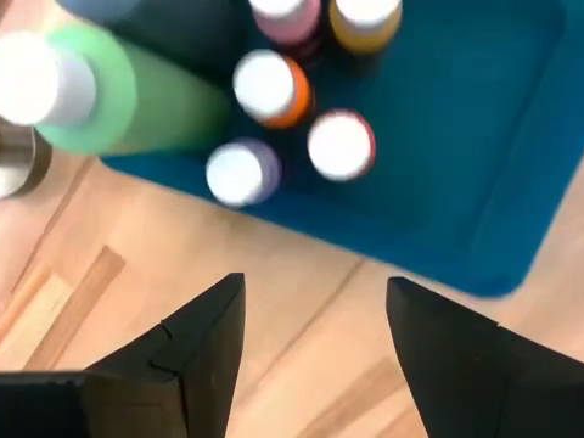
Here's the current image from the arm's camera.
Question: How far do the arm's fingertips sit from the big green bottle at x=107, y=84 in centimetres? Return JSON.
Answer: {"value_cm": 11}

